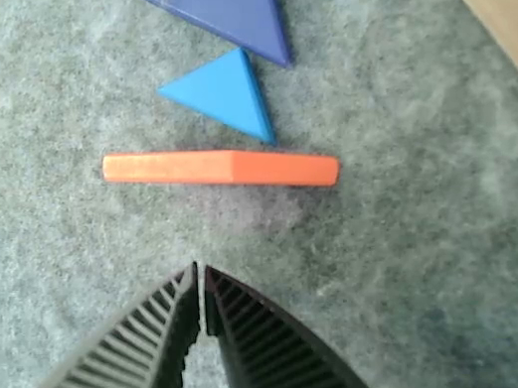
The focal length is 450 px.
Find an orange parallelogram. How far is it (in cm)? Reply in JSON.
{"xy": [221, 169], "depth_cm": 13.7}
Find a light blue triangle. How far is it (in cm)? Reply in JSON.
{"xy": [222, 92], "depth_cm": 16.6}
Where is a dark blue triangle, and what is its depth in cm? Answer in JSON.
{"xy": [225, 11], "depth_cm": 16.6}
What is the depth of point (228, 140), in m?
0.174
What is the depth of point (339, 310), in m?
0.156
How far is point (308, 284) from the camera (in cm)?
16.0
